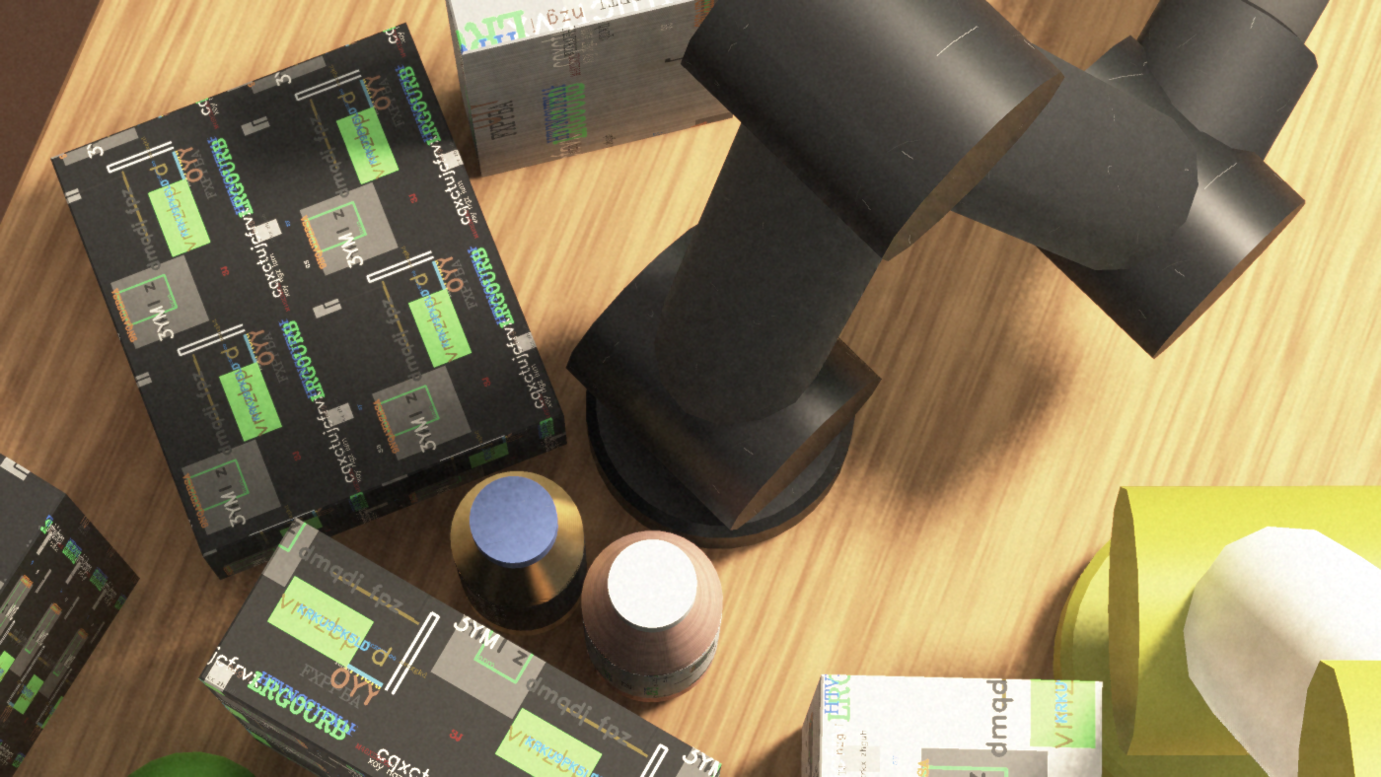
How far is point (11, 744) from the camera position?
1.473 metres

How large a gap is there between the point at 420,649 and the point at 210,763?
177mm

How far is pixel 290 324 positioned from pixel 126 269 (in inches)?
2.48

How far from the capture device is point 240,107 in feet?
4.895

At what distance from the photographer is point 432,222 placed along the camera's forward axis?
148.5cm

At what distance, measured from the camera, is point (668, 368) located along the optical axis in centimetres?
139.8

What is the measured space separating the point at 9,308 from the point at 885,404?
332 millimetres

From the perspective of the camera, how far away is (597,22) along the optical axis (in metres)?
1.381

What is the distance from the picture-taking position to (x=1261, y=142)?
138.8 cm

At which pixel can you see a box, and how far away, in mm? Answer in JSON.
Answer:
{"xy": [311, 300], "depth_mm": 1479}

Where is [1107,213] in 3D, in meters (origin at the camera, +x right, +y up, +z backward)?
(0.133, 0.056, -1.309)

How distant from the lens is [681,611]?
1.378 meters

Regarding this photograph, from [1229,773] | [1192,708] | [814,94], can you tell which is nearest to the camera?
[814,94]

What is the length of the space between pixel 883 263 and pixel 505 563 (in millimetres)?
230

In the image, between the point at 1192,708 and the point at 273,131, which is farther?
the point at 273,131

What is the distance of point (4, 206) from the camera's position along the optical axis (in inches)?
86.40

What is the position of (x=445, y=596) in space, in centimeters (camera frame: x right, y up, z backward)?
(-9.1, -7.7, -152.2)

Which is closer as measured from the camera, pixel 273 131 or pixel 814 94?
pixel 814 94
